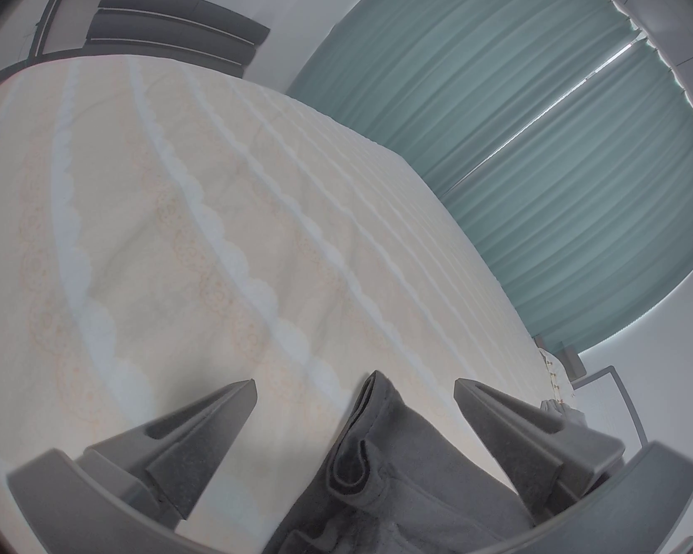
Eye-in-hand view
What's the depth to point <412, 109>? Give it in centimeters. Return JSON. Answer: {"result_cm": 122.6}
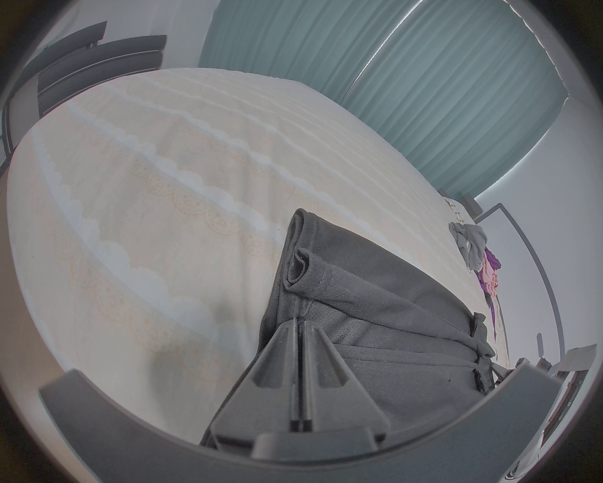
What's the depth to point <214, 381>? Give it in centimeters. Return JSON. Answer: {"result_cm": 6.0}
